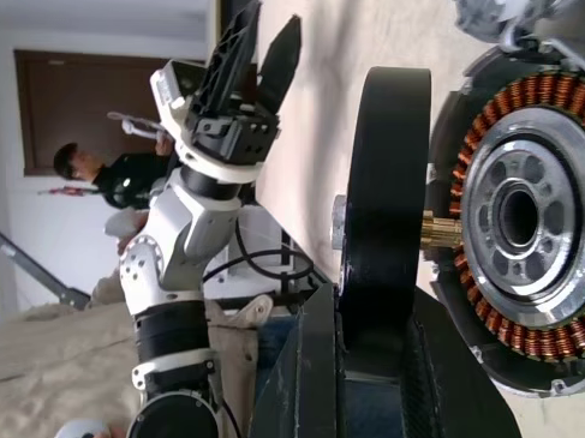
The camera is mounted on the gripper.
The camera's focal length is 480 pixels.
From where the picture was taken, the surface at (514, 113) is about 14.2 centimetres away.
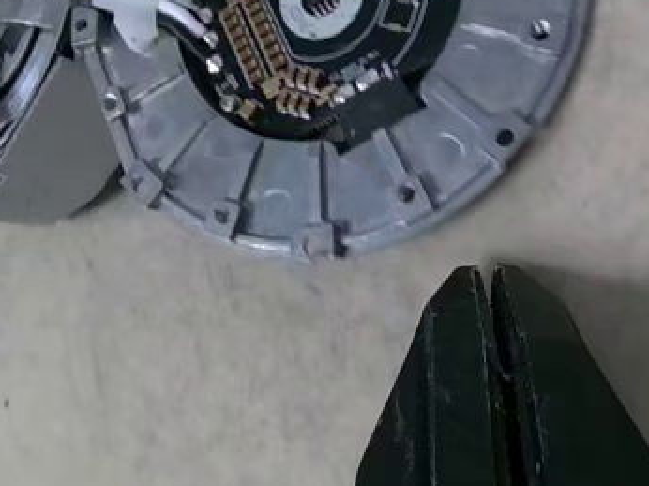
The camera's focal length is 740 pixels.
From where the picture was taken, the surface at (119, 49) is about 13.5 centimetres away.
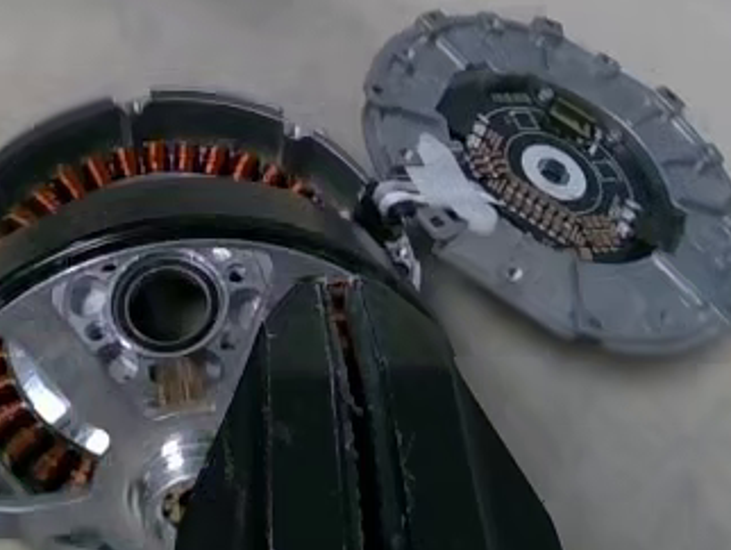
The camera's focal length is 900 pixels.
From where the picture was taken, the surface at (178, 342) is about 11.0 centimetres away.
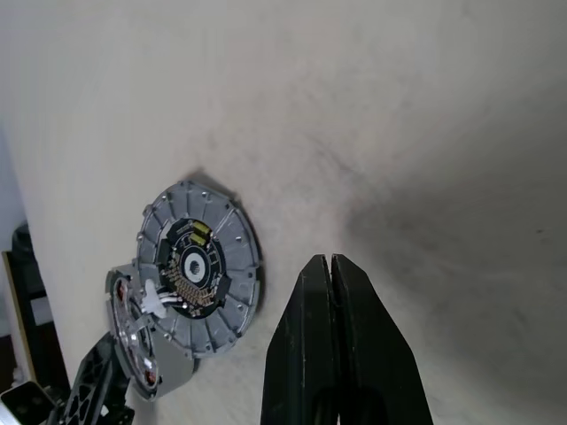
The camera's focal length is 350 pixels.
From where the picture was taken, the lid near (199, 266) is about 17.3 centimetres away.
